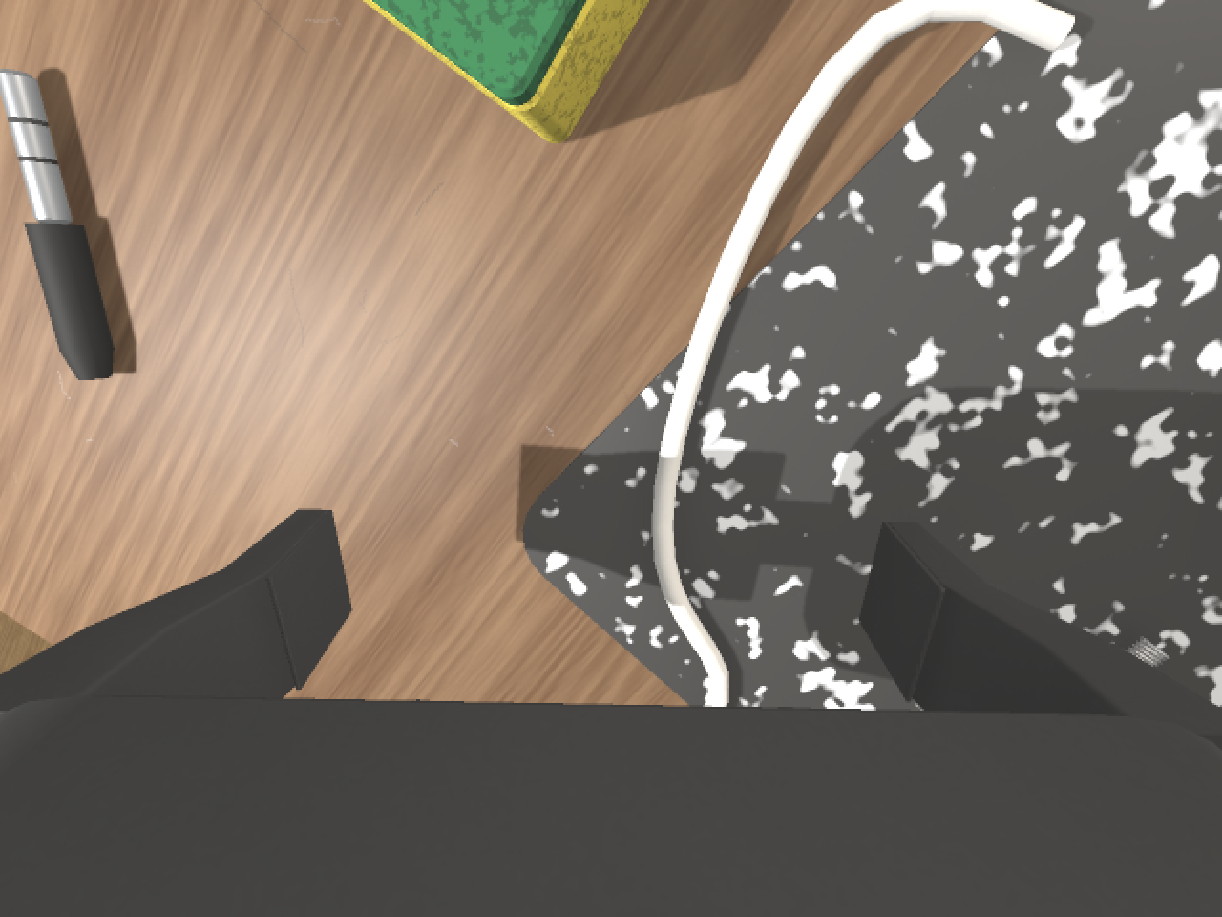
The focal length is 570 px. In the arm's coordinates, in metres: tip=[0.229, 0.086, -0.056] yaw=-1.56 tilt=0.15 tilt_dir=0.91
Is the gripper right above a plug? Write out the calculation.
Plug: pixel (58, 237)
Going straight down, the gripper lands at: (621, 511)
Offset right in the image ~ -0.128 m
Offset up in the image ~ 0.060 m
Image right, in the arm's axes = (cos(yaw), sin(yaw)) = (cos(-1.56), sin(-1.56)) = (0.011, -1.000)
Image up, in the arm's axes = (-sin(yaw), cos(yaw)) = (1.000, 0.011)
Move = offset right * image right + offset up * image up = -0.128 * (0.011, -1.000) + 0.060 * (1.000, 0.011) = (0.059, 0.129) m
New position = tip + move = (0.229, 0.086) + (0.059, 0.129) = (0.288, 0.215) m
Distance to move = sqrt(0.059**2 + 0.129**2) = 0.142 m
Lined up (within 0.02 m)? 0.142 >= 0.02, so no
